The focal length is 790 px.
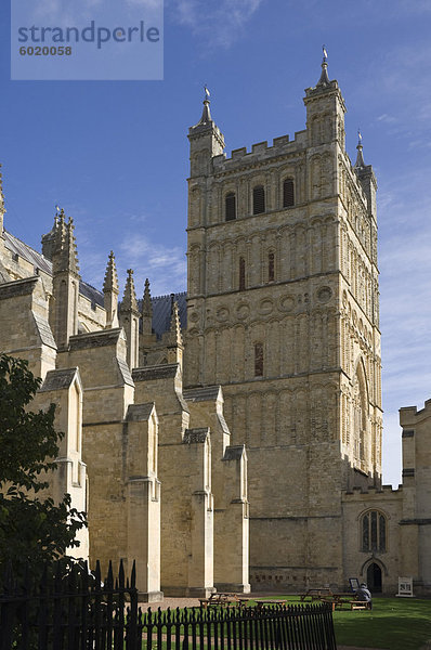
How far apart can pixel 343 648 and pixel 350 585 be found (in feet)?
79.1

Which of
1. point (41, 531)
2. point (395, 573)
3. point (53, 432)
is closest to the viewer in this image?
point (41, 531)

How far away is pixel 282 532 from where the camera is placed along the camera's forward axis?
4153cm

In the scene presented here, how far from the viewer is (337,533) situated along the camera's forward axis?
1572 inches

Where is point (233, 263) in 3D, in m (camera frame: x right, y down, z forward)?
(1.08, -3.70, 47.91)

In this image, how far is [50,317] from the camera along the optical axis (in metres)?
31.1

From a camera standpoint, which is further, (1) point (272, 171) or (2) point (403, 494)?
(1) point (272, 171)

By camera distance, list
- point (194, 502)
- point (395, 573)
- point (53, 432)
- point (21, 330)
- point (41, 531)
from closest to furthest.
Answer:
1. point (41, 531)
2. point (53, 432)
3. point (21, 330)
4. point (194, 502)
5. point (395, 573)

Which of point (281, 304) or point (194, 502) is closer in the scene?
point (194, 502)

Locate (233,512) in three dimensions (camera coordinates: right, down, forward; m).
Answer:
(0.79, 8.28, 34.91)

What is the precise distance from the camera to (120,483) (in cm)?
2684

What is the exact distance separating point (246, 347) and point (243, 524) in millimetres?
13577

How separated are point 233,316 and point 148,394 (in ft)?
47.0

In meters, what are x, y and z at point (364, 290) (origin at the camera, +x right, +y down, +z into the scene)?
(9.63, -2.21, 51.19)

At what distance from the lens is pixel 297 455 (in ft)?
139

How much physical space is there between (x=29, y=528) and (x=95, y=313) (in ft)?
103

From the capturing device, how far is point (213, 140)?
168 feet

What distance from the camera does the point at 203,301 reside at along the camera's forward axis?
157 ft

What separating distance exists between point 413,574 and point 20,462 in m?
30.1

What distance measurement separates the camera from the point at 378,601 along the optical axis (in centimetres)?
3203

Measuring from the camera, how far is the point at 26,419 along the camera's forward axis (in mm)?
11195

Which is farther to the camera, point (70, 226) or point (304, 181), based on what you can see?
point (304, 181)

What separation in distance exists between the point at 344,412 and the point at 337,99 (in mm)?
18734
